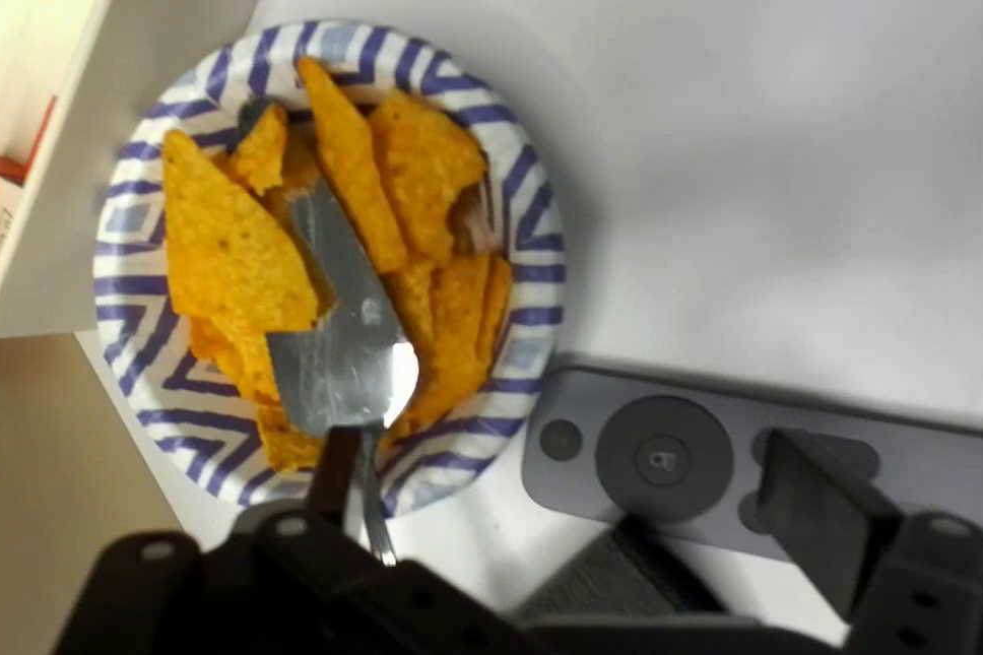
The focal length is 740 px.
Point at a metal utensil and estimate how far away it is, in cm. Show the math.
Pixel: (342, 364)
Endpoints: (283, 405), (409, 343)
Size in pixels = √((409 − 283)² + (405 − 343)²) = 140 px
True size ≈ 4.2 cm
Depth = focal length × true size ÷ size in pixels = 740 × 4.2 ÷ 140 = 22.2 cm
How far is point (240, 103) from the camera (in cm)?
22.3
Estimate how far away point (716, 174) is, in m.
0.22
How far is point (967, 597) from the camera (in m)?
0.09
